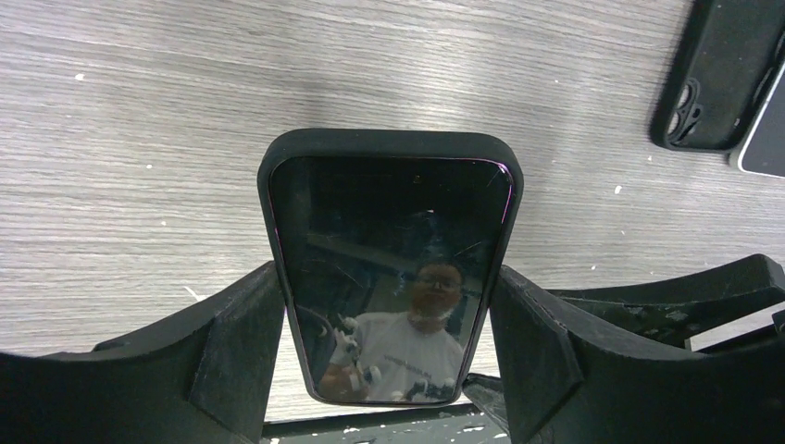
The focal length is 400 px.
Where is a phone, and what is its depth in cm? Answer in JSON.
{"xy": [391, 203], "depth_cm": 11.5}
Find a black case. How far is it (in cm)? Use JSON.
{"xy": [728, 53], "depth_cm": 24.9}
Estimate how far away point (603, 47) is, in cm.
23.2
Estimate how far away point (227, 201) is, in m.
0.211
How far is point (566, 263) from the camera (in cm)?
29.2
